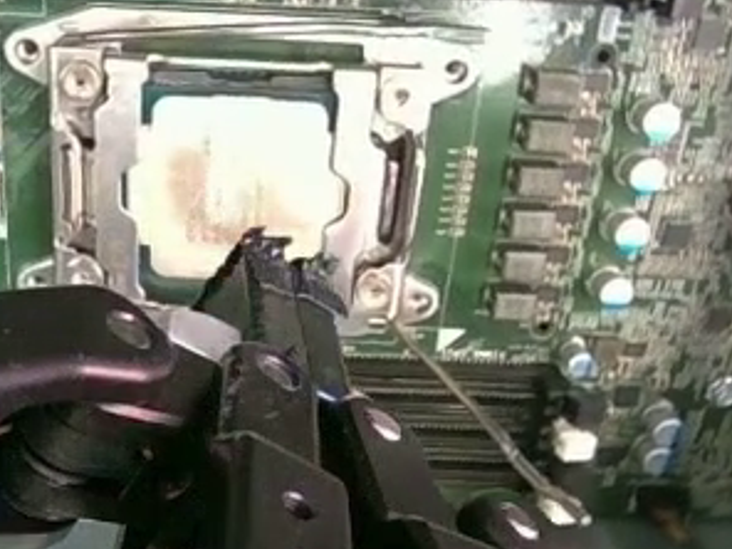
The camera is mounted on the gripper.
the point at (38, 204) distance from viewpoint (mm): 224
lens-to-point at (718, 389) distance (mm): 266
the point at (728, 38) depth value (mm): 231
